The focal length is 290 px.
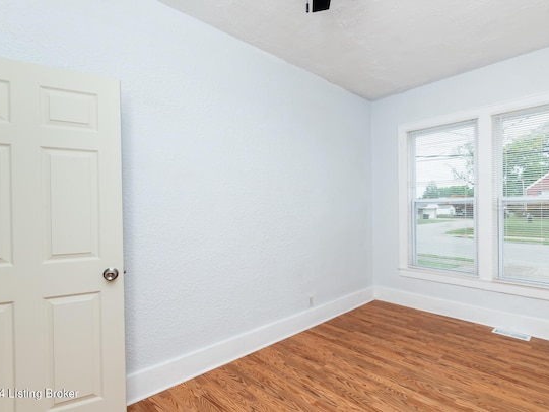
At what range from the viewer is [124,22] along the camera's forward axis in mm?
2084

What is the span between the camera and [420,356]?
2509 mm

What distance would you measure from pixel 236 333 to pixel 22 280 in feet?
5.28

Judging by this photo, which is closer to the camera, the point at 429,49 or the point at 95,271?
the point at 95,271

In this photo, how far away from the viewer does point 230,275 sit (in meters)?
2.61

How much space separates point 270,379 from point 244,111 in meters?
2.27

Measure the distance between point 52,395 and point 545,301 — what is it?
4.02m

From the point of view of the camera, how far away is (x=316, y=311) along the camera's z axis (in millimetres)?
3317

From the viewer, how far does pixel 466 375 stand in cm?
218

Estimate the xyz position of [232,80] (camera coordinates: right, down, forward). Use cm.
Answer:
(-36, -111, 264)

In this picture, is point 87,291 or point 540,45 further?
point 540,45

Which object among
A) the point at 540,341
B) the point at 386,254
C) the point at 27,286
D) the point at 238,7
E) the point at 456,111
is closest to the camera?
the point at 27,286

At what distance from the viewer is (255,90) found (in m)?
2.80

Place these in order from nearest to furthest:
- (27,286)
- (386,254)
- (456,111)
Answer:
(27,286) → (456,111) → (386,254)

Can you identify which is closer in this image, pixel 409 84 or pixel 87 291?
pixel 87 291

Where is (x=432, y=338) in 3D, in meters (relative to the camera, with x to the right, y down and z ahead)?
(1.59, 1.33, 2.85)

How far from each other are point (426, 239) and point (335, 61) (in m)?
2.51

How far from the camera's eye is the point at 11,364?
1.59 m

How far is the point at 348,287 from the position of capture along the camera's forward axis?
3770mm

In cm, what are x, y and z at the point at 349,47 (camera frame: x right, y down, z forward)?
(72, -150, 274)

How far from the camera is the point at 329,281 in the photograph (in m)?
3.51

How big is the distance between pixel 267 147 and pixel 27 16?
5.96 ft

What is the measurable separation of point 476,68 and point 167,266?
3743mm
